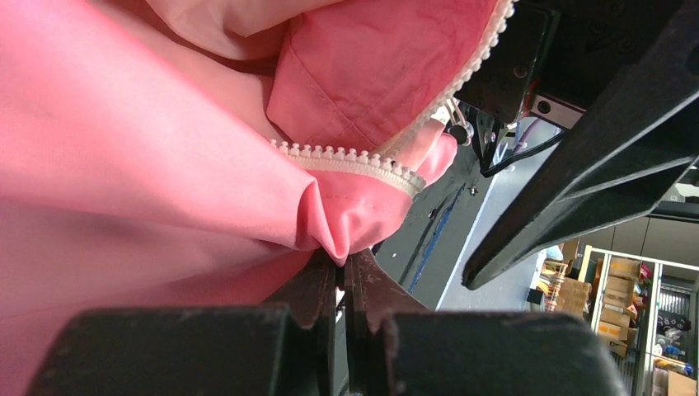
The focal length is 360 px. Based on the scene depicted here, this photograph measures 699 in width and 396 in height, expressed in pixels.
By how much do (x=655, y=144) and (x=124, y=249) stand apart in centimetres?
16.8

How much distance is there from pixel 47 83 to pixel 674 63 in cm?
14.0

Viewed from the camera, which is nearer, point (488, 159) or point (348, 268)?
point (348, 268)

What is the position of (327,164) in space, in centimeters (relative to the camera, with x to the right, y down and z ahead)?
(-0.7, -1.1, 10.6)

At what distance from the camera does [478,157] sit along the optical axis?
352 millimetres

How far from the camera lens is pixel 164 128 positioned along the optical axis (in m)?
0.08

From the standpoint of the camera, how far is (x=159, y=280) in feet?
0.37

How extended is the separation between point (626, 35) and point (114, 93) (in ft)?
0.50

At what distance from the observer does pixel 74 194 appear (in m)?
0.08

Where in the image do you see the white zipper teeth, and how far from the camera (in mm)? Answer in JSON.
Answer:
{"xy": [346, 159], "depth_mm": 105}

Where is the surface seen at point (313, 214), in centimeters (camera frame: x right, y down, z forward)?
(-1.1, 0.4, 10.2)

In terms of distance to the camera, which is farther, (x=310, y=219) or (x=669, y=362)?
(x=669, y=362)

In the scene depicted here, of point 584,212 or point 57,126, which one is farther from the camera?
point 584,212

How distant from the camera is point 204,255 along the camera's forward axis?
118 millimetres

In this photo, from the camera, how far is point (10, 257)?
0.292 ft

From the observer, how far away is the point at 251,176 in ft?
0.31

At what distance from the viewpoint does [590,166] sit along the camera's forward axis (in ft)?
0.30

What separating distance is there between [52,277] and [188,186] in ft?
0.16
